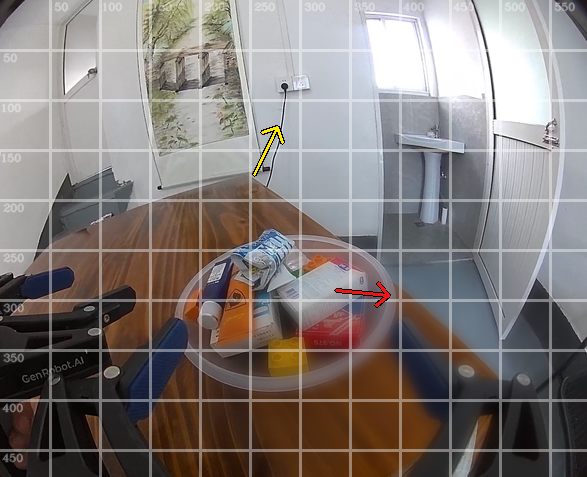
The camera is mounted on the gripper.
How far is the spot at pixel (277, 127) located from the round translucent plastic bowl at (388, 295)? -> around 1.229 metres
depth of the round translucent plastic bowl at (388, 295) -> around 0.214 metres
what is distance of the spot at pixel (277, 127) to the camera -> around 1.235 metres
